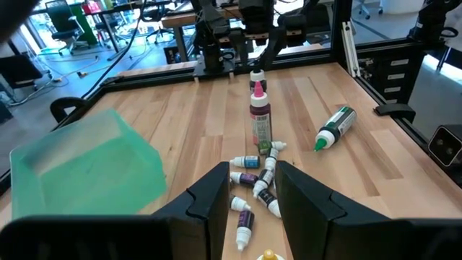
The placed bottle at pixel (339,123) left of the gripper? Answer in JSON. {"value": false}
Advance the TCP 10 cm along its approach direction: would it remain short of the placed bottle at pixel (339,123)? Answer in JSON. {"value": true}
